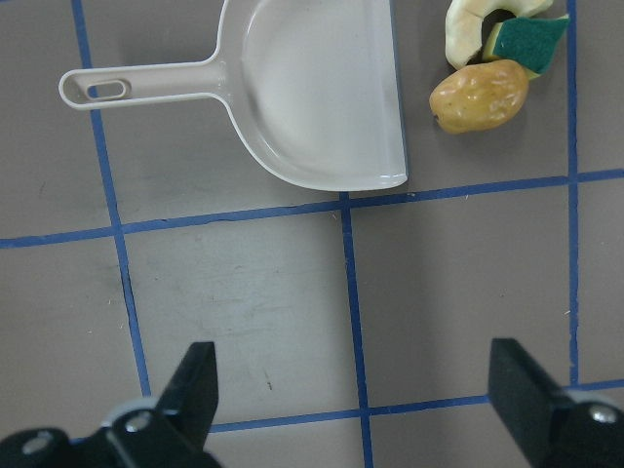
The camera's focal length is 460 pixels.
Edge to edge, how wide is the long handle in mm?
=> approx. 30 mm
